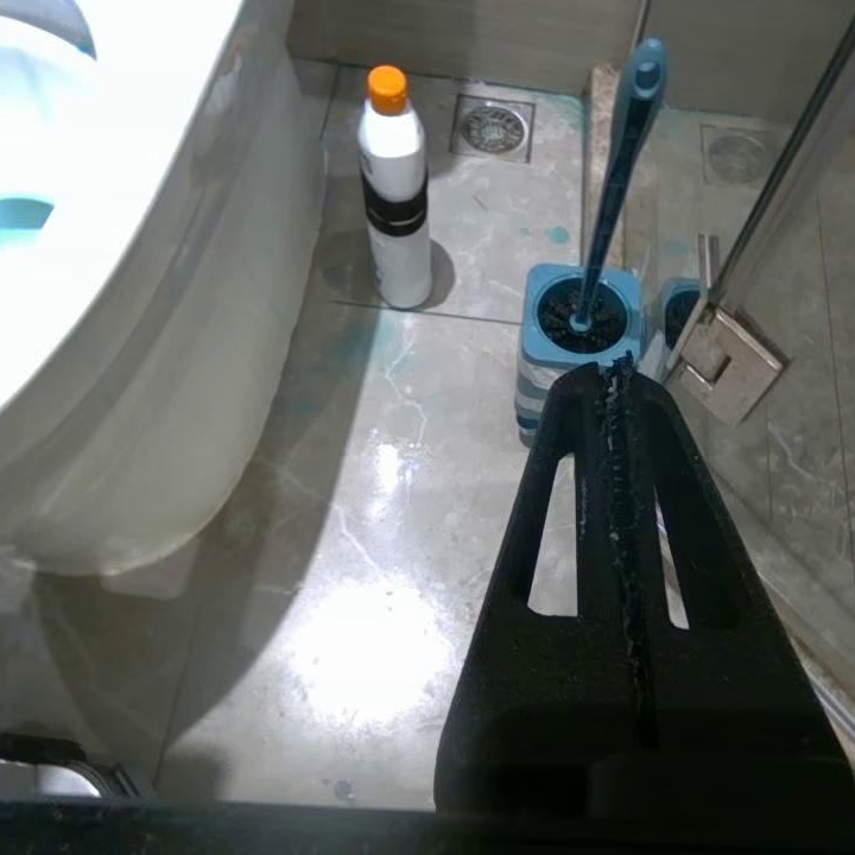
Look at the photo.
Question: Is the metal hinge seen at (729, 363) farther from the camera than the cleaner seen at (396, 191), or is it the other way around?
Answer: the cleaner

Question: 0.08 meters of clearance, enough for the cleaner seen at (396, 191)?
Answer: yes

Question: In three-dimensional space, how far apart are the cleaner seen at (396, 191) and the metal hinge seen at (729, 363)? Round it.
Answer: roughly 0.35 meters

